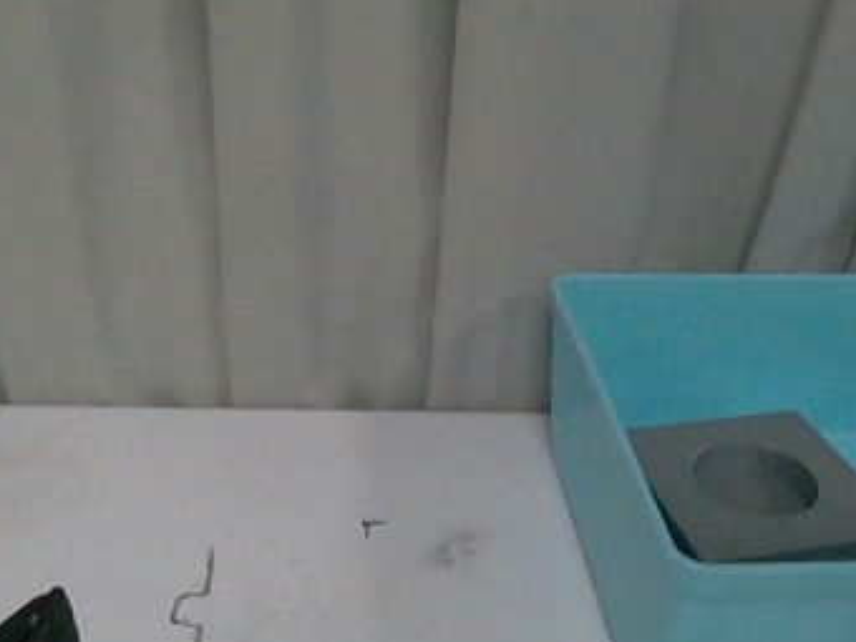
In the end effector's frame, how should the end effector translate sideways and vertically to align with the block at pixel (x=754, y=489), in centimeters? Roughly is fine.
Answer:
15 cm right, then 18 cm down
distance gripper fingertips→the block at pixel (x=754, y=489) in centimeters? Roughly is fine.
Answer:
roughly 36 cm
